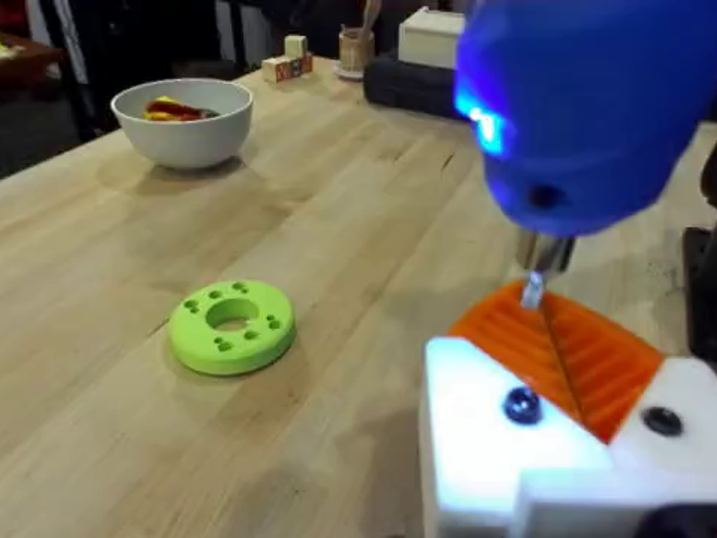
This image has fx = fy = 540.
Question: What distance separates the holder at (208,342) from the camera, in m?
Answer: 0.383

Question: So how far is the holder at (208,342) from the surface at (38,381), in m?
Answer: 0.114

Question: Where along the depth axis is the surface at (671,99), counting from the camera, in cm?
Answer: 7.5

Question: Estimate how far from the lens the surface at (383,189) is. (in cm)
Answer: 61.9

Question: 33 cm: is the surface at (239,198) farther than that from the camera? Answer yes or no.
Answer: Yes

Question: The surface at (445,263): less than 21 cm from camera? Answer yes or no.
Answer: No

